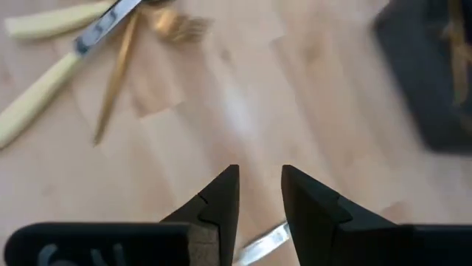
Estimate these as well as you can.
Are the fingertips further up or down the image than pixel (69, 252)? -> The fingertips are further up in the image.
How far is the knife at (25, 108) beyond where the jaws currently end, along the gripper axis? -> Something like 10.8 centimeters.
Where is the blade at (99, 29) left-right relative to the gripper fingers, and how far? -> Roughly 13.8 centimeters to the left for the blade at (99, 29).
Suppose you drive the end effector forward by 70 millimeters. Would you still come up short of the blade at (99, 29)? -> yes
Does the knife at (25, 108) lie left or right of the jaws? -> It's left for the knife at (25, 108).
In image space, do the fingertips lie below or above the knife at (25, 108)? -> The fingertips appear below the knife at (25, 108) in the picture.
